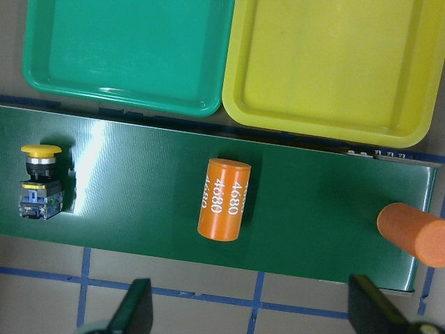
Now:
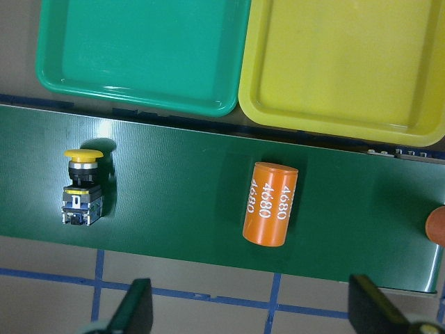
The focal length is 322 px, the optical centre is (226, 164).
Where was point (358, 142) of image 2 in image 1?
[340, 143]
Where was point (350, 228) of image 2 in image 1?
[329, 227]
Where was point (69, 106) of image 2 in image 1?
[56, 106]
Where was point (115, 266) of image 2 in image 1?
[100, 263]
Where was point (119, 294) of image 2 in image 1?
[105, 291]
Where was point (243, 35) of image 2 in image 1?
[226, 37]
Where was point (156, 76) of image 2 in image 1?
[142, 77]
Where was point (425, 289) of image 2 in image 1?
[404, 288]
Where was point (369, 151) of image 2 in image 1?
[349, 152]
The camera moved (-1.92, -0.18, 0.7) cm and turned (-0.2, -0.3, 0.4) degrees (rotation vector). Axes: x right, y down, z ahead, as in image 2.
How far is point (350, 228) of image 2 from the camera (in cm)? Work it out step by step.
Same point in image 1: (329, 227)
Lens distortion: small
Without the rotation = (329, 227) rotated by (0.2, 0.3, -0.4) degrees = (331, 225)
Shift in x = 331 − 350 = -19 px
Pixels from centre = 331 − 226 = 105 px
Depth = (focal length × move right − pixels from centre × move ahead) ÷ shift = (322 × (-1.92) − 105 × 0.7) ÷ (-19) = (-618.24 − 73.5) ÷ (-19) = -691.74 ÷ (-19) = 36.4 cm
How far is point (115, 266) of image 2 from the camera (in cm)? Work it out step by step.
Same point in image 1: (100, 263)
Lens distortion: small
Without the rotation = (100, 263) rotated by (0.2, 0.3, -0.4) degrees = (103, 262)
Shift in x = 103 − 115 = -12 px
Pixels from centre = 103 − 226 = -123 px
Depth = (focal length × move right − pixels from centre × move ahead) ÷ shift = (322 × (-1.92) − (-123) × 0.7) ÷ (-12) = (-618.24 − (-86.1)) ÷ (-12) = -532.14 ÷ (-12) = 44.3 cm
